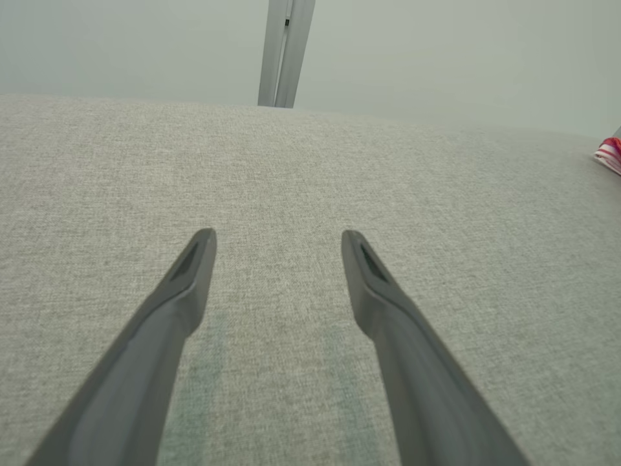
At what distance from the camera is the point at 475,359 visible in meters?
0.147

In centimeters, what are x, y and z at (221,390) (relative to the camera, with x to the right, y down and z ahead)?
(-3.2, 5.6, 11.0)

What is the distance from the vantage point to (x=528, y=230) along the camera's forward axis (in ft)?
0.758

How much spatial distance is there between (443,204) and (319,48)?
1.549 feet

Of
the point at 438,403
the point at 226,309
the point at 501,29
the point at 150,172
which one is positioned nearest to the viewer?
the point at 438,403

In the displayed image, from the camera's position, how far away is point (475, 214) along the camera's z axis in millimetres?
229

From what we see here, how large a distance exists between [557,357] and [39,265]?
0.241m

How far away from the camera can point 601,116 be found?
890 mm

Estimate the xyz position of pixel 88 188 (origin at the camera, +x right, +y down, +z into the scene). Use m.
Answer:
(-0.125, -0.025, 0.161)

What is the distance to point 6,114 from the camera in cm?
20.5

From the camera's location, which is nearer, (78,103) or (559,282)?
(559,282)

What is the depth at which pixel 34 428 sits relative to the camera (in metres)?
0.086

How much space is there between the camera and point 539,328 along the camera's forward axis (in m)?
0.170

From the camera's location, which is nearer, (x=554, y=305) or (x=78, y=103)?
(x=554, y=305)

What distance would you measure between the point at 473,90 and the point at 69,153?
2.611ft

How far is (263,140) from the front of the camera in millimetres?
247

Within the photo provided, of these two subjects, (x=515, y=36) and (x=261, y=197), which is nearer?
(x=261, y=197)

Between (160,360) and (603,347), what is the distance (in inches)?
8.32

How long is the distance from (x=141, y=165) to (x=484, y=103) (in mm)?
805

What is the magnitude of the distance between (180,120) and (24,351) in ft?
0.665

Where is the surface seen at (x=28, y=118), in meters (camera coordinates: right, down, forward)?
(-0.213, -0.087, 0.205)

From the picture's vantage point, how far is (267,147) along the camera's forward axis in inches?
9.35

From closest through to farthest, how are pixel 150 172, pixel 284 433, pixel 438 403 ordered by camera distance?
pixel 438 403, pixel 284 433, pixel 150 172
